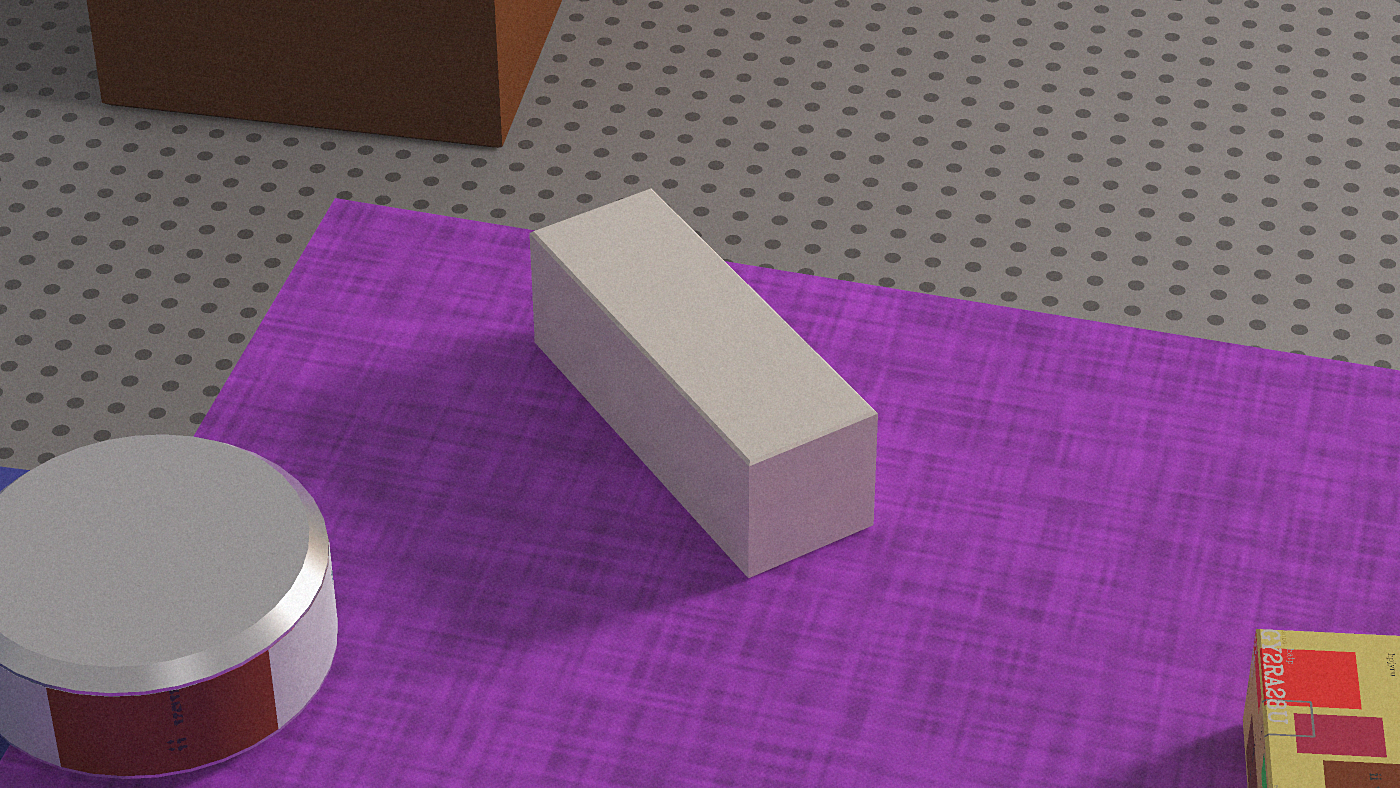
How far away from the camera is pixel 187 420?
1.840 metres

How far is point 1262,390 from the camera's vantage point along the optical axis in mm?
827

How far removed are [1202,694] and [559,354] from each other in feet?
0.625

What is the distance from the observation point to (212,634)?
711mm

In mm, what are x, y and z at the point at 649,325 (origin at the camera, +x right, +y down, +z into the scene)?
(-12, -17, 790)

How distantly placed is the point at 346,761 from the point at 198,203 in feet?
4.275

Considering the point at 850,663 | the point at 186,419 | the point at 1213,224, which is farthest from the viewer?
the point at 1213,224

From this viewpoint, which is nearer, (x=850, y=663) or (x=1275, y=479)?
(x=850, y=663)

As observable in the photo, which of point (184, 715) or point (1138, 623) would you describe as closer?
point (184, 715)

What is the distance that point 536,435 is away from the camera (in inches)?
32.10

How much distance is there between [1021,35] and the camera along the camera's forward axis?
84.01 inches

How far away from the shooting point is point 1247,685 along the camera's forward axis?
74.7cm

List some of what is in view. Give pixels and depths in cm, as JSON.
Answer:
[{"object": "block", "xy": [704, 381], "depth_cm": 77.3}]

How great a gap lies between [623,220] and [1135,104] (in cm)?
129.4

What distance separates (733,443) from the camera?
2.481 ft

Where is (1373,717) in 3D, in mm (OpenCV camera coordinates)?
(144, 69, 697)

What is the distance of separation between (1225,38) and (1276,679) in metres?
1.471

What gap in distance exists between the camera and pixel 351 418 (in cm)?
82.1
